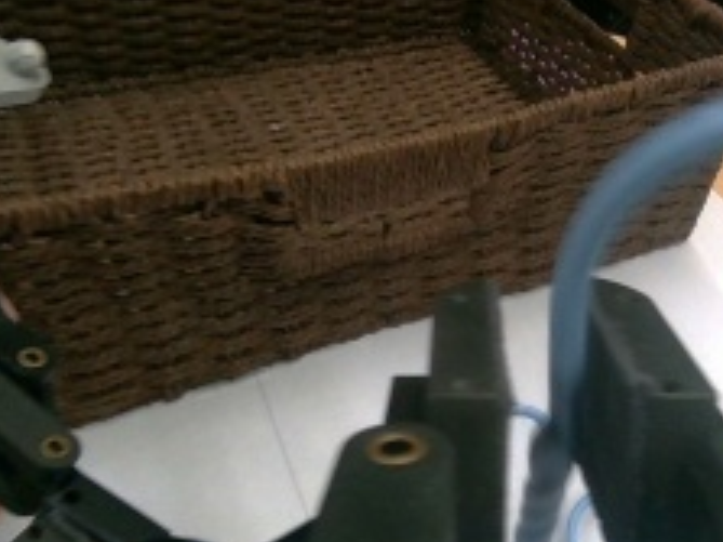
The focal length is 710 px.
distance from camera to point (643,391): 7 centimeters
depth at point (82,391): 30 centimeters
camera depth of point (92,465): 30 centimeters
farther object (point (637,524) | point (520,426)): point (520,426)
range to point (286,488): 29 centimeters
